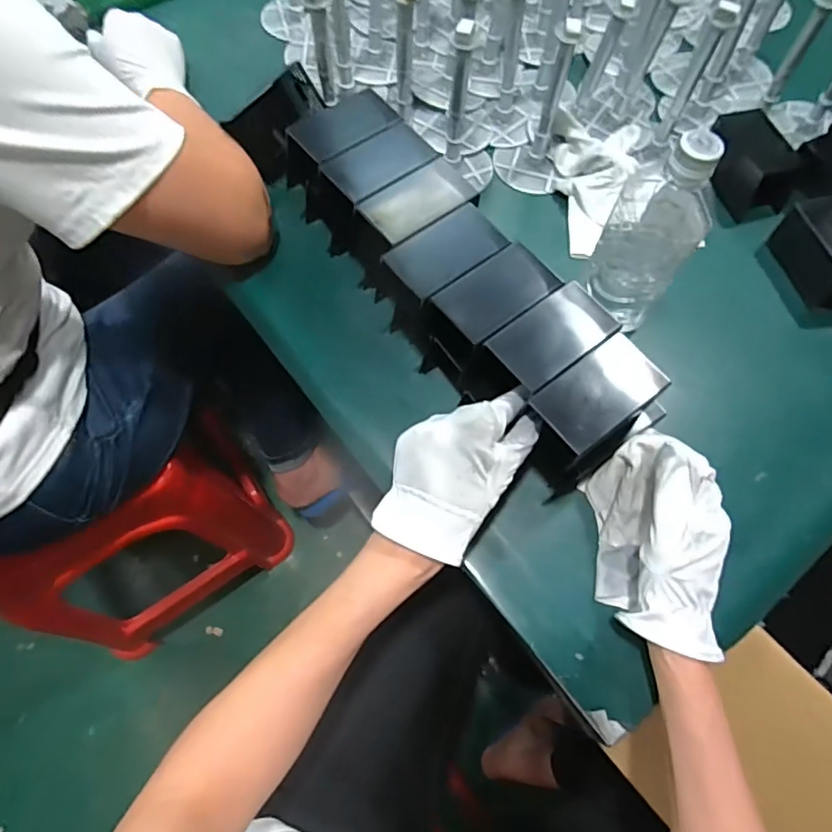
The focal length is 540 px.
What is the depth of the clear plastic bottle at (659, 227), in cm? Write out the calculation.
Endpoints: (720, 138), (598, 302)
Actual span ≈ 17.5 cm
Apparent span = √((720 - 598)² + (302 - 138)²) = 204 px
Depth = focal length · actual span / apparent span = 540 · 17.5 / 204 = 46.3 cm
